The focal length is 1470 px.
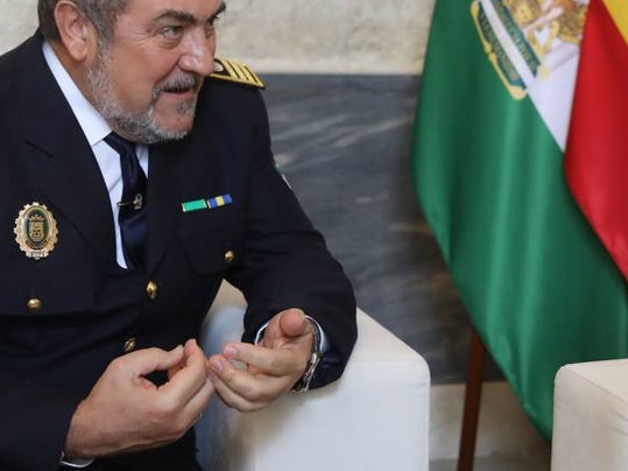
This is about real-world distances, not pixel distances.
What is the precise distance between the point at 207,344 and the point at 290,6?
1061 millimetres

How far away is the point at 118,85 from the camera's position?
2053 mm

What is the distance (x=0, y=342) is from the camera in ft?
6.86

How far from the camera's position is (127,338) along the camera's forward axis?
6.99 feet

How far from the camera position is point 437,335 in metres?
3.39

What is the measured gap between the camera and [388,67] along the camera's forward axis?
10.5 feet

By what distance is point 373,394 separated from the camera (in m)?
2.04

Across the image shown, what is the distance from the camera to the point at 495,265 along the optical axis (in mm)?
2914

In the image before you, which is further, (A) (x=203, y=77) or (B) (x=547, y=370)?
(B) (x=547, y=370)

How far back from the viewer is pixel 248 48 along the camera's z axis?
3.14 meters

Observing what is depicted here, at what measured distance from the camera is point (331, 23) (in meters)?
3.18

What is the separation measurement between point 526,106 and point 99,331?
112cm

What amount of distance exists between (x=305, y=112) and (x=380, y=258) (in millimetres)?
380

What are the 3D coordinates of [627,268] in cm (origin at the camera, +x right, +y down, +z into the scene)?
(62, 7, 287)

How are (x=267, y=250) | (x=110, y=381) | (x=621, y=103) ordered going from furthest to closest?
1. (x=621, y=103)
2. (x=267, y=250)
3. (x=110, y=381)

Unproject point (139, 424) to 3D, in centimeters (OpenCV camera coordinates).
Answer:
(-22, 23, 185)

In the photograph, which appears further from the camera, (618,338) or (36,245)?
(618,338)

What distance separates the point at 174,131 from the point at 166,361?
37 cm

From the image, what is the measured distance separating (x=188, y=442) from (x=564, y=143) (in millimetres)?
1065

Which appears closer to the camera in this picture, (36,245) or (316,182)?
(36,245)

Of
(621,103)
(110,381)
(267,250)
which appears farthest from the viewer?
(621,103)

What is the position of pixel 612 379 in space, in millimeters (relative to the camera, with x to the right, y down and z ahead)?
(404, 195, 1977)

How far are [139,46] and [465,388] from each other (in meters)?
1.45
